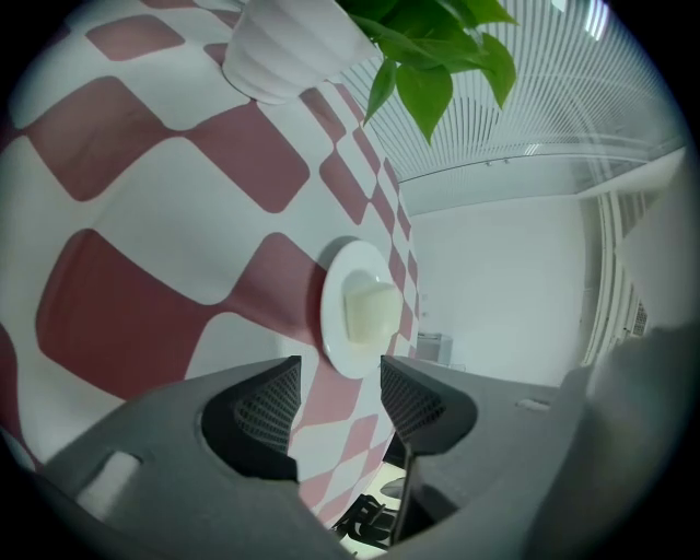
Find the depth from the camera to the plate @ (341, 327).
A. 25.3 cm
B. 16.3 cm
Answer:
B.
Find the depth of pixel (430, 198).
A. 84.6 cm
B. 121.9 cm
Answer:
B.
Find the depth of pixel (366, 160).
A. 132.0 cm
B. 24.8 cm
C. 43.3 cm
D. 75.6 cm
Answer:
B.
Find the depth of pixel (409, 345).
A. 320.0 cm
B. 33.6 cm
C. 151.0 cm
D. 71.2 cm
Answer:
B.
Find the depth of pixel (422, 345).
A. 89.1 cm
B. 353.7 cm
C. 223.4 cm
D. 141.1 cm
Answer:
C.
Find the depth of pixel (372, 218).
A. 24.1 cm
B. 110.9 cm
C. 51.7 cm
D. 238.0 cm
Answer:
A.
